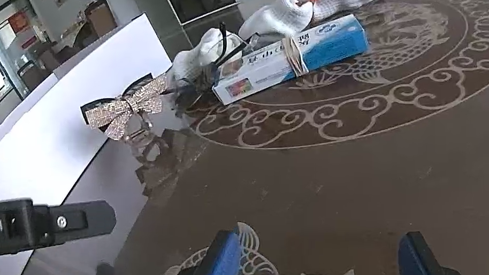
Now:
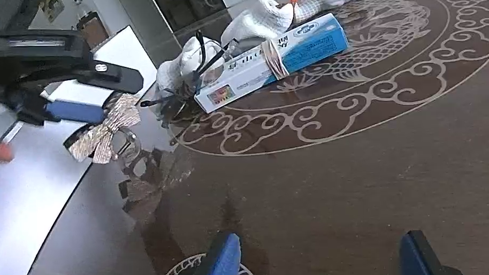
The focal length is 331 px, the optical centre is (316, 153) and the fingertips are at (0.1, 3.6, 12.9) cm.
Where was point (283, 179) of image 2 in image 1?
[302, 174]
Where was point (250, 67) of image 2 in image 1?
[270, 62]
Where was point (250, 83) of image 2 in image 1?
[269, 78]
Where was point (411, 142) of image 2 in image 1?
[431, 146]
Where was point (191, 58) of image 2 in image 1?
[211, 49]
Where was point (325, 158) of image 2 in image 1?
[346, 156]
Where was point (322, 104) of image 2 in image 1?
[343, 103]
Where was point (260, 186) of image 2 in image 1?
[278, 181]
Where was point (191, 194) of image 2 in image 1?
[208, 185]
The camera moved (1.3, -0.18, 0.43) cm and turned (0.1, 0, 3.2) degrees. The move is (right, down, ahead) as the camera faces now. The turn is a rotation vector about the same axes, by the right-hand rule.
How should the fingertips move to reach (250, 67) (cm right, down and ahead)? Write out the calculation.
Match in image 1: (270, 62)
Lens distortion: too large to triangulate
Estimated depth ≈ 27.6 cm
Right of the camera ≈ -5.8 cm
Down from the camera ≈ -7.5 cm
From the fingertips = (right, down, depth) − fingertips = (-5.8, -7.5, 27.6) − (0.1, 3.6, 12.9) = (-5.9, -11.1, 14.7) cm
Between the fingers? no
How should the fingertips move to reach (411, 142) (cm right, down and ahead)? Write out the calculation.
Match in image 1: (431, 146)
Lens distortion: too large to triangulate
Estimated depth ≈ 17.4 cm
Right of the camera ≈ 5.2 cm
Down from the camera ≈ -0.6 cm
From the fingertips = (right, down, depth) − fingertips = (5.2, -0.6, 17.4) − (0.1, 3.6, 12.9) = (5.1, -4.2, 4.5) cm
Between the fingers? no
